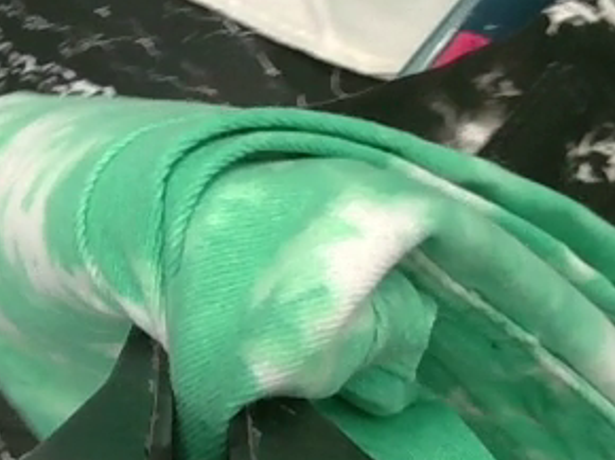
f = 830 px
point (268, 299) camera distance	104 mm.
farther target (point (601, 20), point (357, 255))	Point (601, 20).
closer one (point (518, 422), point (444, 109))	Point (518, 422).
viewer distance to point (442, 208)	118 mm.
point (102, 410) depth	92 mm.
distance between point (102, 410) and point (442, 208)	54 mm.
